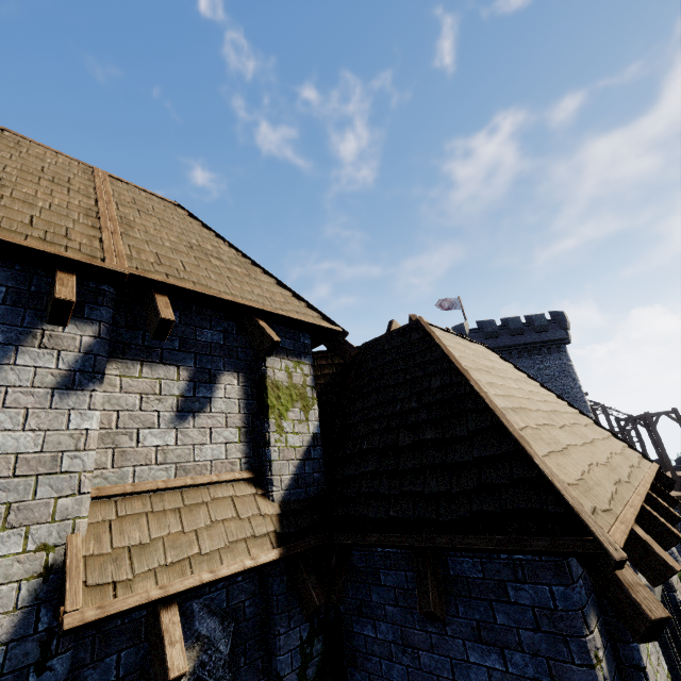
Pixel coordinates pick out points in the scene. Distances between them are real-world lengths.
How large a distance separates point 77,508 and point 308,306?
4085mm

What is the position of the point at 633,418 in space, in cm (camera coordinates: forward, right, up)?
(3459, 2978, -795)

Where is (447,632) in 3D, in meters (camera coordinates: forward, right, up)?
(3.62, 1.14, -3.11)

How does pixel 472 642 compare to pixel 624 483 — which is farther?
pixel 624 483

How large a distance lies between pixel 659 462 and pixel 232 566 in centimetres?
4975

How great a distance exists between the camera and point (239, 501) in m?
4.05

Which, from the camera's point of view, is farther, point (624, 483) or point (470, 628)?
point (624, 483)

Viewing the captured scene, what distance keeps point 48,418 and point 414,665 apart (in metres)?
4.57

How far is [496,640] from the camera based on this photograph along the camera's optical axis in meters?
3.30

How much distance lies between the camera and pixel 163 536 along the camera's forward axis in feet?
10.8

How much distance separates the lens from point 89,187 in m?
5.06

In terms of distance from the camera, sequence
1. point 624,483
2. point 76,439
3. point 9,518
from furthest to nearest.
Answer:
point 624,483
point 76,439
point 9,518

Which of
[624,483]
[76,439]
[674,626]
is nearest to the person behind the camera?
[76,439]

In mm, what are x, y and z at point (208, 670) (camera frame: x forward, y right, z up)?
(3271, -1273, -3174)

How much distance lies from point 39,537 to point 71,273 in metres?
2.30

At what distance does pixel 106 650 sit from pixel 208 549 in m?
1.02

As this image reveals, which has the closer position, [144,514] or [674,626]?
[144,514]

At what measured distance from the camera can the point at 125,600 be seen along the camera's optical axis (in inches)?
106

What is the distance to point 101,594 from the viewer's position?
270cm

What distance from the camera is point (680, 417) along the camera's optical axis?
3341cm

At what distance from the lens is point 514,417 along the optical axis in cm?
408

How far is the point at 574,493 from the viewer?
9.93 feet

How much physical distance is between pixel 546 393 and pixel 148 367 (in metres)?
7.53
